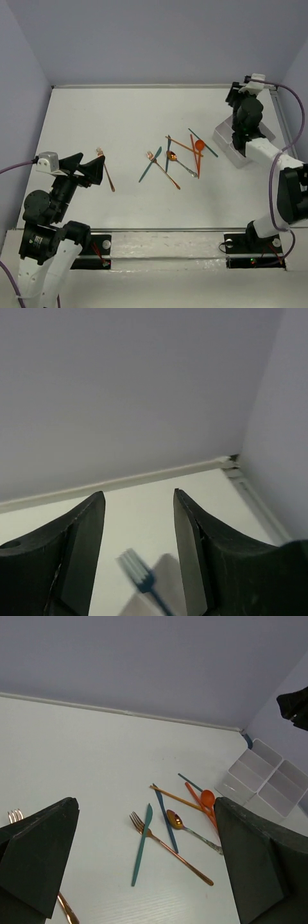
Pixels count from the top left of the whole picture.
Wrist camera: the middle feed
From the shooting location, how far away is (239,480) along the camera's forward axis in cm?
55.8

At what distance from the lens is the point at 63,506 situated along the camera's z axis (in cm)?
48.1

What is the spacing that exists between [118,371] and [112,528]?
265 mm

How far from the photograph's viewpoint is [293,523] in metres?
0.461

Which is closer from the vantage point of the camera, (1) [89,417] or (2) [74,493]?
(1) [89,417]

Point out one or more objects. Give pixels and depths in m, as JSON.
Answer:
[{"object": "blurred teal fork", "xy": [141, 578], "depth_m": 0.252}]

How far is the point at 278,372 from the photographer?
0.438 metres

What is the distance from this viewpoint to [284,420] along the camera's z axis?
1.464 ft

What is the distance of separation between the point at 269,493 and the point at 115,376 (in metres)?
0.374

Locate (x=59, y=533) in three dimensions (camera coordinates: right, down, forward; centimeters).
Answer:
(-3.2, 2.4, 8.3)

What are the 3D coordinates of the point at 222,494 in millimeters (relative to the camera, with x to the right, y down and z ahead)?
(137, 64, 507)

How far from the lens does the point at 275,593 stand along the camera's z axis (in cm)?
3.8

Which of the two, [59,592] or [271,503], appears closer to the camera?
[59,592]

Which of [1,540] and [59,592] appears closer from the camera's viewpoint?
[59,592]

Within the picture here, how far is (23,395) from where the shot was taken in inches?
14.97

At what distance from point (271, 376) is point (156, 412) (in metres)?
0.215

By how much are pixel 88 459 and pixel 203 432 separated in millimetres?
241

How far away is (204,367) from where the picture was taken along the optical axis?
0.434 metres
